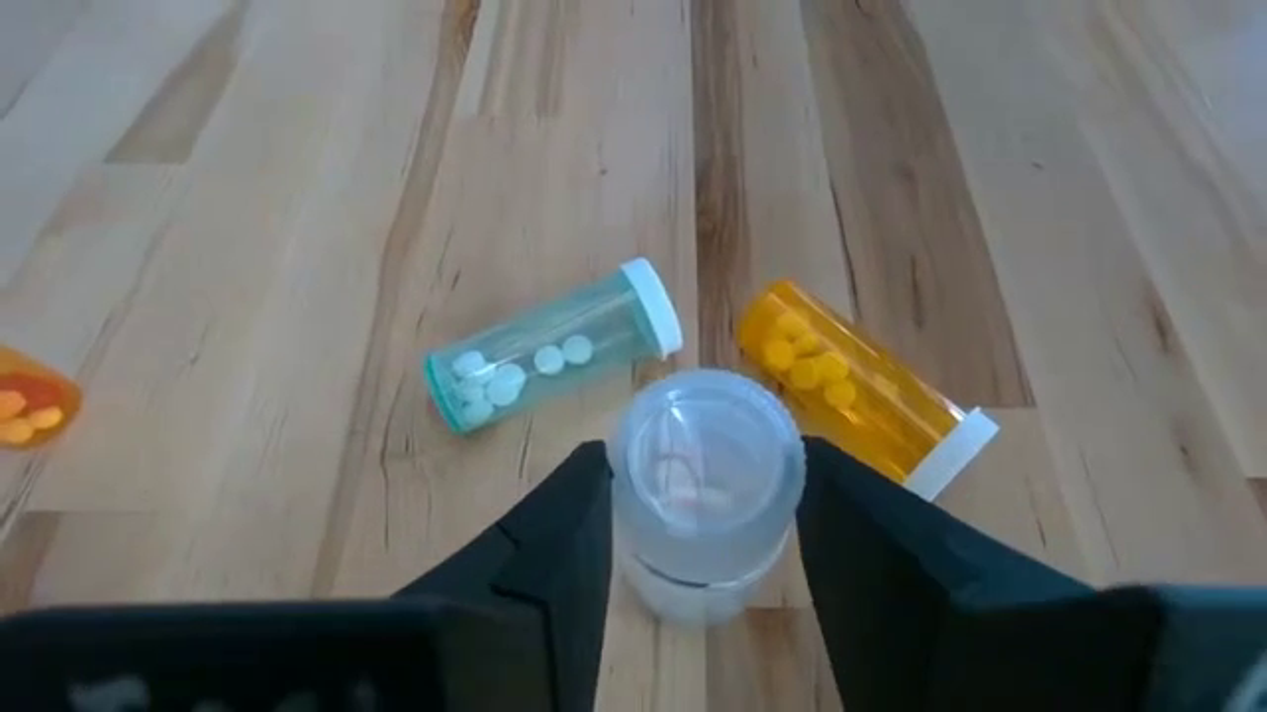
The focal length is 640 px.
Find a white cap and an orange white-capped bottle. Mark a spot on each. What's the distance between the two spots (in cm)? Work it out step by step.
White cap: pixel (640, 273), depth ≈ 16.2 cm
Orange white-capped bottle: pixel (36, 392), depth ≈ 16.9 cm
Offset in the image plane ≈ 16.4 cm
Depth offset = 16.9 - 16.2 = 0.7 cm
Total distance = √(offset in the image plane² + depth offset²) = √(16.4² + 0.7²) = 16.4 cm
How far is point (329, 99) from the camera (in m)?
0.239
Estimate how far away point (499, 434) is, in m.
0.166
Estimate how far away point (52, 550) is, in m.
0.156
